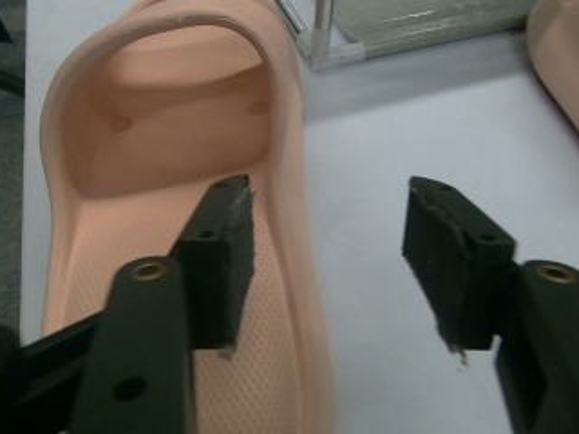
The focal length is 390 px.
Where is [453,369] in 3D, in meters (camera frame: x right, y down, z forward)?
(0.062, 0.058, 0.147)

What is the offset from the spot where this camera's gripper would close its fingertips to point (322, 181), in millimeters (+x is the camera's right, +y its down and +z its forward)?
(8, -13, 87)

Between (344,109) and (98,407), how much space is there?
7.89 inches

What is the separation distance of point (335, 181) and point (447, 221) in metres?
0.111

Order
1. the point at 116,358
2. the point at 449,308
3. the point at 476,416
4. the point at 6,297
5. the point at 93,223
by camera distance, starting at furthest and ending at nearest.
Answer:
the point at 6,297 → the point at 93,223 → the point at 476,416 → the point at 449,308 → the point at 116,358

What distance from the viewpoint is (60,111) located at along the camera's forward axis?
0.141 m

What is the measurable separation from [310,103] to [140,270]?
17.0 centimetres

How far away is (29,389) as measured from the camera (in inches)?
2.48

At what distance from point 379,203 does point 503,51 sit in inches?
6.34

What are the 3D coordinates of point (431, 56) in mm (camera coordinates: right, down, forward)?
(93, -104, 252)

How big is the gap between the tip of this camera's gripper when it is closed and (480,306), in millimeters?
48

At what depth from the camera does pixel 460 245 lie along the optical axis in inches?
3.10

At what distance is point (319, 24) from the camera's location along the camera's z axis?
0.707 feet

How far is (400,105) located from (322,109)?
0.046 m

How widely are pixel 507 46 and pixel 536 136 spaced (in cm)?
8.5

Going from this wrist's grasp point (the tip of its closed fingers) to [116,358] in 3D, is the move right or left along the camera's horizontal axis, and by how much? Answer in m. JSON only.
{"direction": "left", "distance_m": 0.034}

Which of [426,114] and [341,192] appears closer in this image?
[341,192]

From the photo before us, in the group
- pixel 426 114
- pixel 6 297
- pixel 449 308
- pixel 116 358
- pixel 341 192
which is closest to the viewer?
pixel 116 358

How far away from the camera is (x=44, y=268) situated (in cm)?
17.0

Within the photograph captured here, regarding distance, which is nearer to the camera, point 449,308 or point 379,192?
point 449,308

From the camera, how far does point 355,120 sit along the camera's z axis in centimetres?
21.8

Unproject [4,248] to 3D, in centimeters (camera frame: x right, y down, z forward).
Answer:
(-62.7, 7.0, 88.2)

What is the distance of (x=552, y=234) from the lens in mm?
180

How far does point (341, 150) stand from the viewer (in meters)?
0.206

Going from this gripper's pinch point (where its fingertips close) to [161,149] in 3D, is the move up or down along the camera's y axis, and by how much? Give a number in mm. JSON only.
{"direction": "up", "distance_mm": 27}

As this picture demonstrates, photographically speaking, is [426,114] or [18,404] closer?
[18,404]

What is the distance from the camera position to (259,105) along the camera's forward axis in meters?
0.196
